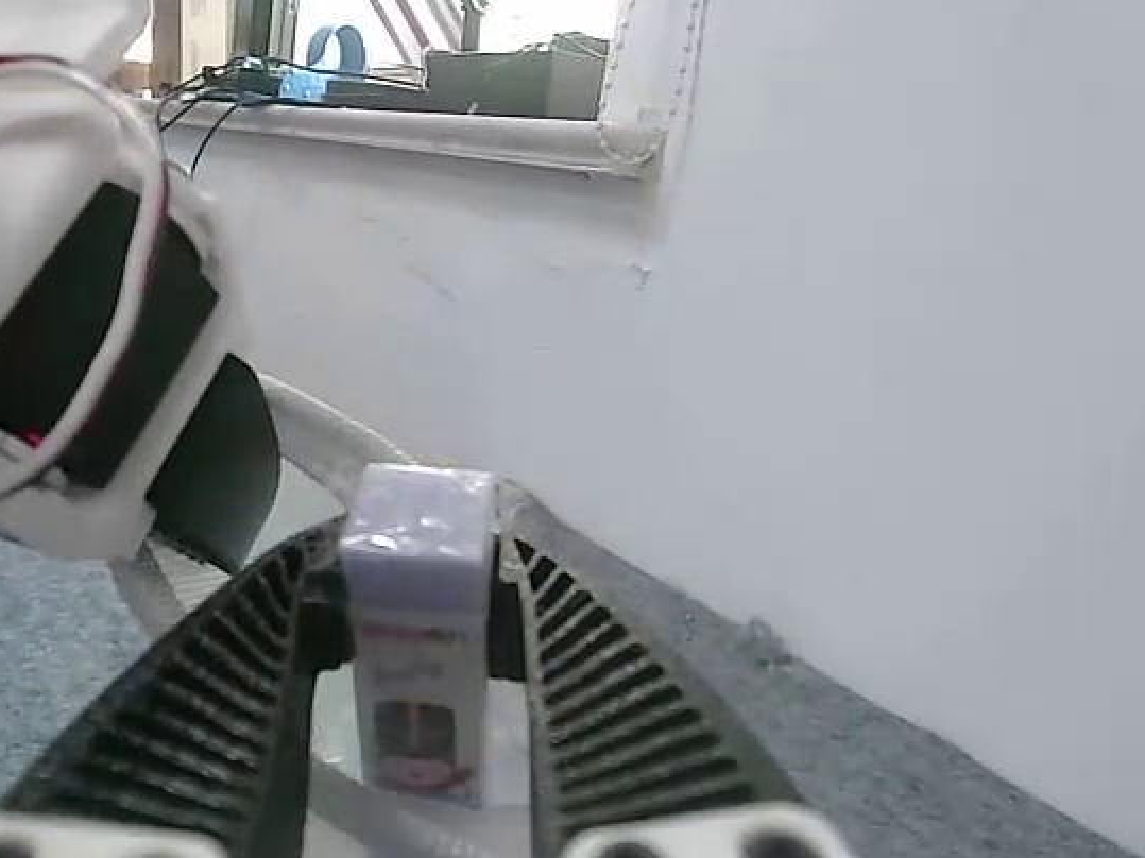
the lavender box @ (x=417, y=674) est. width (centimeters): 1.8
